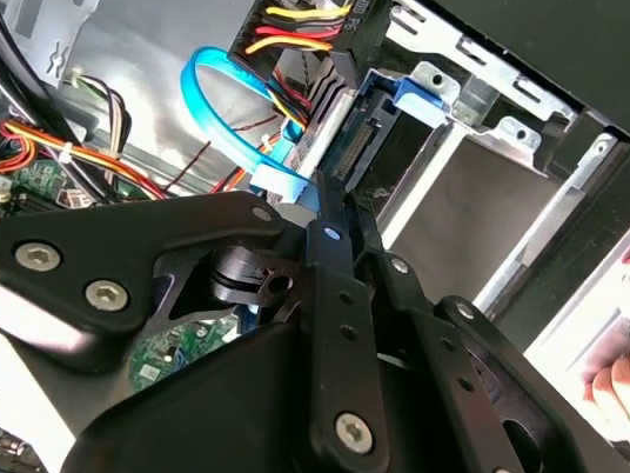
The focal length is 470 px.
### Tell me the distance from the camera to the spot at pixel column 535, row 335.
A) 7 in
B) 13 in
A) 7 in

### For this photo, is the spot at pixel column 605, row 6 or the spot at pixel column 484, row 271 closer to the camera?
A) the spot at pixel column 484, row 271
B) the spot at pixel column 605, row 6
B) the spot at pixel column 605, row 6

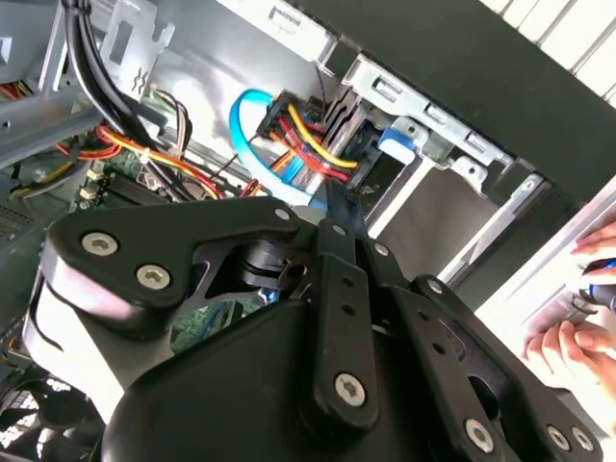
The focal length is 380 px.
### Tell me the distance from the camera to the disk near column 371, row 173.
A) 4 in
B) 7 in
B) 7 in

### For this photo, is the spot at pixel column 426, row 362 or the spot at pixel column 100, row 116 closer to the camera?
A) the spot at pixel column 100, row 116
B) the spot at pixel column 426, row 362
B) the spot at pixel column 426, row 362

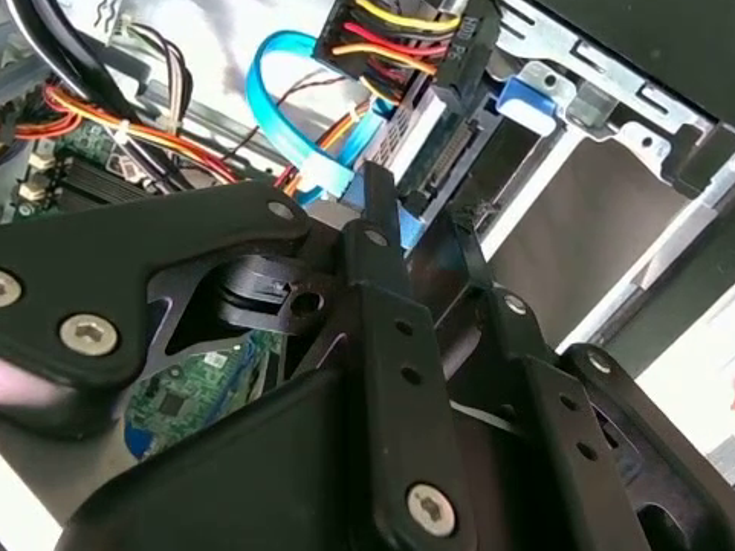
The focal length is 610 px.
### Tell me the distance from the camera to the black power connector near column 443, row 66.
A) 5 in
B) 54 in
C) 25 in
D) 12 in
A) 5 in

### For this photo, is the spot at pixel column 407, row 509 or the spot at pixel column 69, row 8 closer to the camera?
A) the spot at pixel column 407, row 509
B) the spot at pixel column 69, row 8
A) the spot at pixel column 407, row 509

